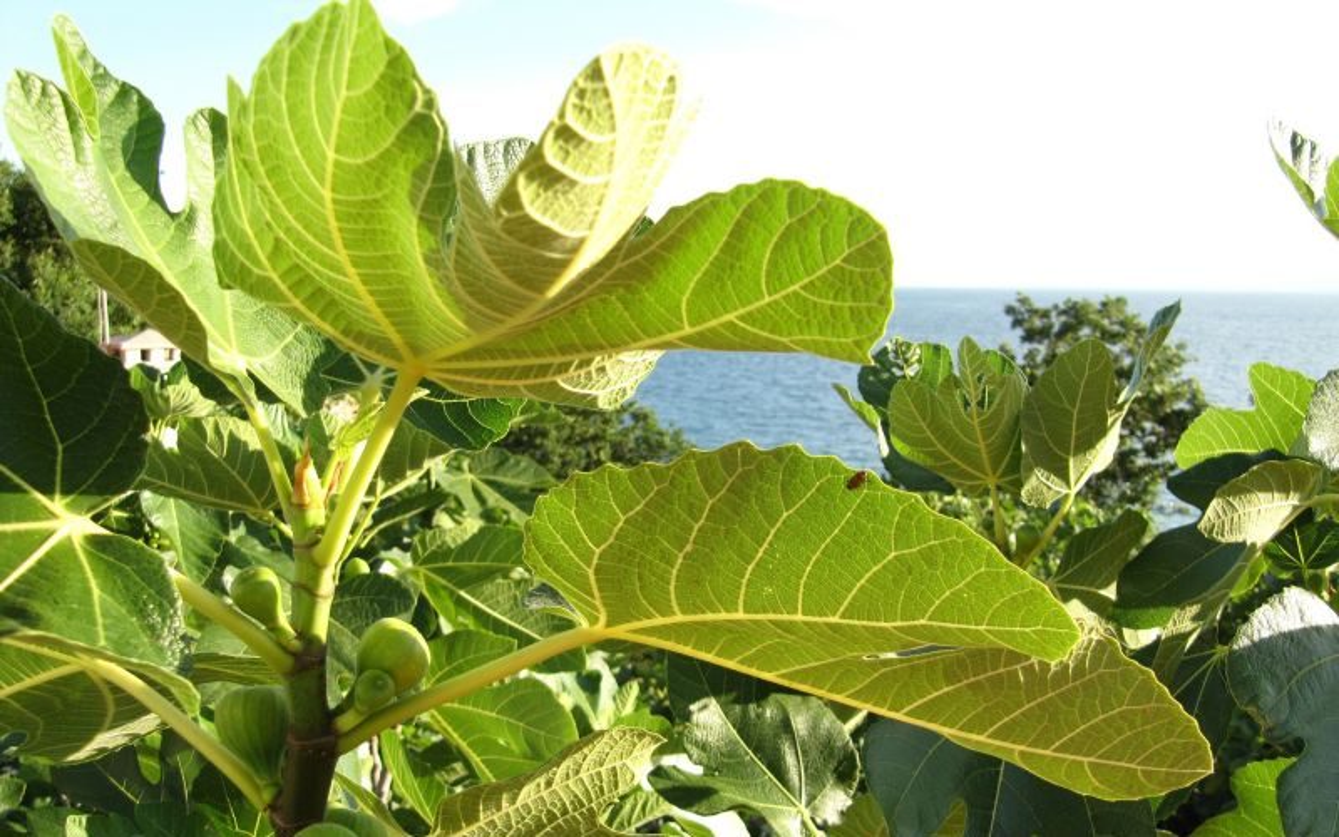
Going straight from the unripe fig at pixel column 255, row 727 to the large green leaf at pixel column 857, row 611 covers 19.4 centimeters.
